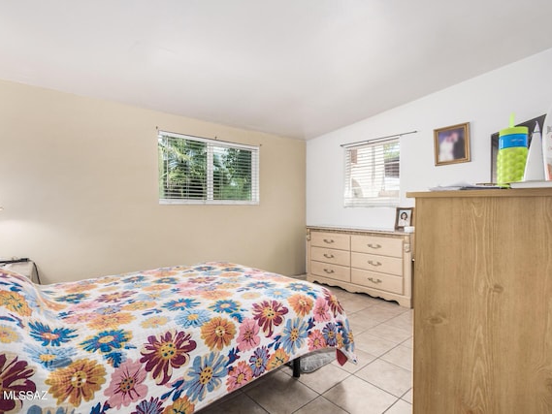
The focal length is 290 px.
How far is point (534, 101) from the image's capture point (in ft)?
8.73

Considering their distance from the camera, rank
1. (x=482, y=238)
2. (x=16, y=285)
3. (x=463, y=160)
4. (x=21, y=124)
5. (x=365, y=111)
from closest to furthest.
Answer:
(x=482, y=238) → (x=16, y=285) → (x=21, y=124) → (x=463, y=160) → (x=365, y=111)

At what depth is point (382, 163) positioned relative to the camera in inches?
154

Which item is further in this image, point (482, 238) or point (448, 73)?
point (448, 73)

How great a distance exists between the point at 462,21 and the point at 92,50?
2.69 metres

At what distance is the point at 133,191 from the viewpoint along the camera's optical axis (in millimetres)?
3090

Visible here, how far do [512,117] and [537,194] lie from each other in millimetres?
254

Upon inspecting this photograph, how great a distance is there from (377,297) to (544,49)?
2858 mm

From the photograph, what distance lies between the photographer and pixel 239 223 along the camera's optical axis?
394cm

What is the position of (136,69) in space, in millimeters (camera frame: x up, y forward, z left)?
(1143, 2431, 1160)

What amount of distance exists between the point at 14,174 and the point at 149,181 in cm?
111

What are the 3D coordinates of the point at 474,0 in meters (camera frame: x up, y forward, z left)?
(1.35, 1.91, -1.29)

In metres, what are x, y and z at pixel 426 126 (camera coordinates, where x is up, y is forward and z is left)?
(0.94, 3.43, -1.76)

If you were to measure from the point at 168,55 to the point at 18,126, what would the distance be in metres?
1.48

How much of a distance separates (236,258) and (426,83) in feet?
9.86

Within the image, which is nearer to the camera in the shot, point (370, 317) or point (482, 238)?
point (482, 238)

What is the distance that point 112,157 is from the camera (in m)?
2.96

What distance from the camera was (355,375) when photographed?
1951mm

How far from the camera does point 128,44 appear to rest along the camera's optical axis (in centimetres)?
211

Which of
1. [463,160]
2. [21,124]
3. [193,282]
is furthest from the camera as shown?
[463,160]

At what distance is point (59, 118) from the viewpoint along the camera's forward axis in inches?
106

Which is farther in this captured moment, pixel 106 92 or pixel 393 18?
pixel 106 92

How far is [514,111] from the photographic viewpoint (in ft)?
9.18
